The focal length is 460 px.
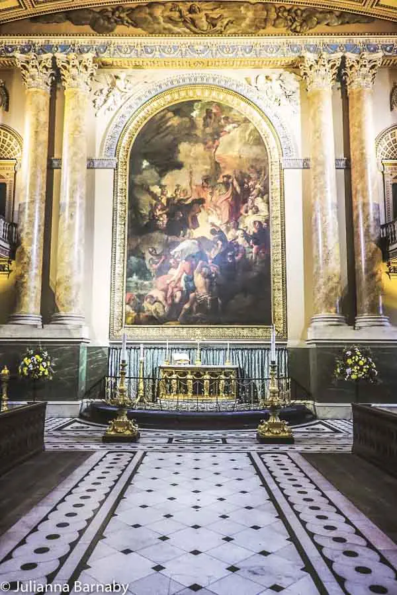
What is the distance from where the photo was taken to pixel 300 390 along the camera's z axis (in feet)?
38.8

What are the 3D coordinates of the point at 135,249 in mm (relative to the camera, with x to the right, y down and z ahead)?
(-1746, -1326, 12586)

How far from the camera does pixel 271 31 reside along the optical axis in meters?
13.0

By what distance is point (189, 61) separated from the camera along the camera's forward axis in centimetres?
1302

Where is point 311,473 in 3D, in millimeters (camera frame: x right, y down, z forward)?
(1415, 2199, 5680)

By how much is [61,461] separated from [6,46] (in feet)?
38.2

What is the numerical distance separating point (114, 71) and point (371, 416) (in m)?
11.9

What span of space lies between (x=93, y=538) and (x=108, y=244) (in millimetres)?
9719

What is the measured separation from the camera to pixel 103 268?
1248 centimetres

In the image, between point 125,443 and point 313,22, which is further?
point 313,22

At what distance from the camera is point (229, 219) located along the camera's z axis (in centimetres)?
1266

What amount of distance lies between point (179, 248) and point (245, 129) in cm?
399

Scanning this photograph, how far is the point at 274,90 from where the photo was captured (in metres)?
13.1

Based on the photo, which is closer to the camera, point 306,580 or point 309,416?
point 306,580

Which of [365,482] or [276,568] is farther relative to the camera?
[365,482]

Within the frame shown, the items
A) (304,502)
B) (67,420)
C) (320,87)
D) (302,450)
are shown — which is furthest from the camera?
(320,87)

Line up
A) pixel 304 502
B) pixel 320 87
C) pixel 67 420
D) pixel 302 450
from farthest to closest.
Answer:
pixel 320 87 > pixel 67 420 > pixel 302 450 > pixel 304 502

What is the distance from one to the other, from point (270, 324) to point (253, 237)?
96.2 inches

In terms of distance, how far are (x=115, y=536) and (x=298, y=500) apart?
198 centimetres

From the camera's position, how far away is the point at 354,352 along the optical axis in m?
10.6

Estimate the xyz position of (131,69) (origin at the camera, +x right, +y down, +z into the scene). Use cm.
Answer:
(-195, -665, 1325)

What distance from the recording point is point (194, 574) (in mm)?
3053

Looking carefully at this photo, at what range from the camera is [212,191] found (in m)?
12.8
